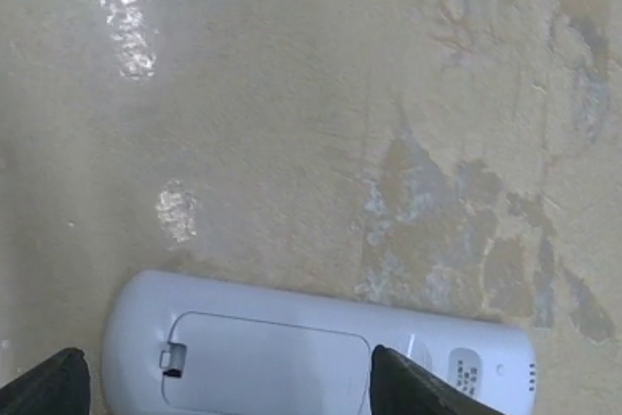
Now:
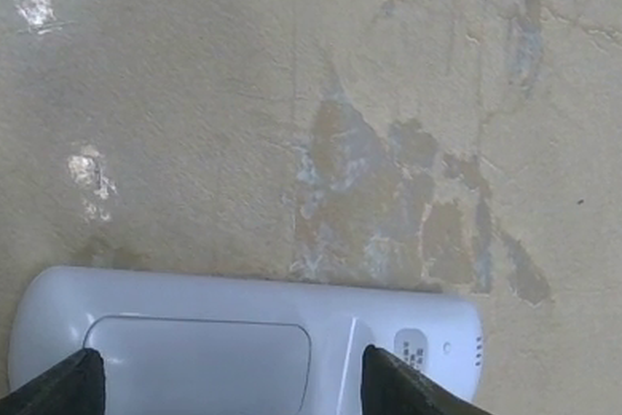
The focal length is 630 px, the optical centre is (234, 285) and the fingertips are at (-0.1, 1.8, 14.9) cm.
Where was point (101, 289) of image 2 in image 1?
[183, 292]
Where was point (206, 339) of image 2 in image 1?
[272, 342]
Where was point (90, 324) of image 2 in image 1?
[173, 321]
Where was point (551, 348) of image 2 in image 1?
[614, 388]
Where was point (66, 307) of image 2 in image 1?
[152, 306]
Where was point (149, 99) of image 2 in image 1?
[236, 133]
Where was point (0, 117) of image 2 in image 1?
[111, 144]
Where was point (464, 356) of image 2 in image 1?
[518, 380]
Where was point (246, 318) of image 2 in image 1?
[310, 327]
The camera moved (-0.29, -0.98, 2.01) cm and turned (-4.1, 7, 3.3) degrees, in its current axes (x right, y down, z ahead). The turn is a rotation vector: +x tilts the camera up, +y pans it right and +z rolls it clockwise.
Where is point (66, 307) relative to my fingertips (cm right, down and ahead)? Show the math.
In image 1: (152, 306)
Lens distortion: small
With the camera's turn undone = (152, 306) rotated by (4.1, -7, -3.3) degrees = (72, 268)
Shift in y = 268 - 307 = -39 px
Pixels from centre = 268 - 285 = -17 px
Depth = (focal length × move down - pixels from centre × move ahead) / shift = (630 × (-0.98) - (-17) × 2.01) / (-39) = (-617.4 - (-34.17)) / (-39) = -583.23 / (-39) = 15.0 cm
Right of the camera = (x - centre x) × depth / focal length = (66 - 234) × 15.0 / 630 = -4.0 cm
Down from the camera = (y - centre y) × depth / focal length = (307 - 285) × 15.0 / 630 = 0.5 cm
From the fingertips = (right, down, depth) - fingertips = (-4.0, 0.5, 15.0) - (-0.1, 1.8, 14.9) = (-3.9, -1.3, 0.1) cm
Between the fingers? maybe
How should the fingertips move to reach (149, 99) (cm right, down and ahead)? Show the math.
In image 1: (236, 133)
Lens distortion: small, but the parallax is too slight for a reliable depth
Estimated depth ≈ 16.8 cm
Right of the camera = (x - centre x) × depth / focal length = (149 - 234) × 16.8 / 630 = -2.3 cm
Down from the camera = (y - centre y) × depth / focal length = (99 - 285) × 16.8 / 630 = -5.0 cm
From the fingertips = (right, down, depth) - fingertips = (-2.3, -5.0, 16.8) - (-0.1, 1.8, 14.9) = (-2.2, -6.8, 1.9) cm
Between the fingers? no
